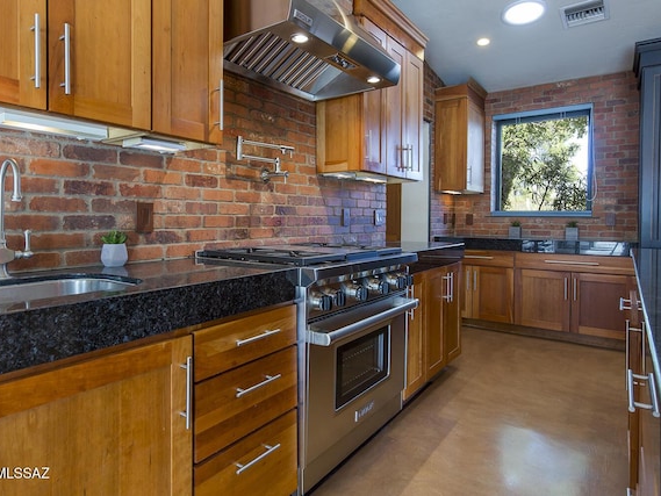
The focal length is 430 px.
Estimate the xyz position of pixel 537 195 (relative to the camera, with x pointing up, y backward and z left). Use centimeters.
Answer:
(57, -478, -227)

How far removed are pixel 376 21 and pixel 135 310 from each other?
2.39m

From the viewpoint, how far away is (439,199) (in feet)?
15.6

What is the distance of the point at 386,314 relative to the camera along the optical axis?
2026 mm

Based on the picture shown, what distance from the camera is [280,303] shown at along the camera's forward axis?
5.00ft

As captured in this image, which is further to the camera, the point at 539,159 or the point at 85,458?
the point at 539,159

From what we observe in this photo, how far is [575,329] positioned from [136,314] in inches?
158

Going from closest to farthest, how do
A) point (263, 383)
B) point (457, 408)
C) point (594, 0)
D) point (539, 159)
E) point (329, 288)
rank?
point (263, 383) → point (329, 288) → point (457, 408) → point (594, 0) → point (539, 159)

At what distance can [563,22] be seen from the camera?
360 centimetres

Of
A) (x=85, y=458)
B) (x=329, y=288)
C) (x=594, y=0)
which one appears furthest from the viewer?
(x=594, y=0)

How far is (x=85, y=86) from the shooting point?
124 cm

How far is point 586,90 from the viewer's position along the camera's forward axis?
14.4ft

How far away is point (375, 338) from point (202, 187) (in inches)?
44.1

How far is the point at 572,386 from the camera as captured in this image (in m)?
2.99

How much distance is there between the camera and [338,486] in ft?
5.96

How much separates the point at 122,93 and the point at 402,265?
5.02 feet

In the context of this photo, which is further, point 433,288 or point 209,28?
point 433,288

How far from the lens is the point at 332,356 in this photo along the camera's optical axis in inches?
69.2

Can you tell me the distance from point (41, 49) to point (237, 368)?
105 centimetres

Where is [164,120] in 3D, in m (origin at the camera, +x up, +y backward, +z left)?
(0.44, -1.47, 0.58)

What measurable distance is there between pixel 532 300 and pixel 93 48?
13.3ft

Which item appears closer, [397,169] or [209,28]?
[209,28]

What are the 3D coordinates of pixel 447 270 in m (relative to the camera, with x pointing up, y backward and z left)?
(-0.15, -2.99, -0.81)
